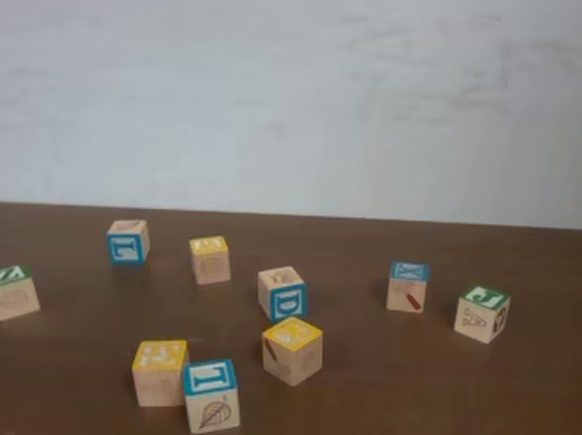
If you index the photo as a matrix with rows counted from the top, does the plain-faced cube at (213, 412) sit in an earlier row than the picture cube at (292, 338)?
no
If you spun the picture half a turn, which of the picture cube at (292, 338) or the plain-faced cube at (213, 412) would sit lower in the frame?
the picture cube
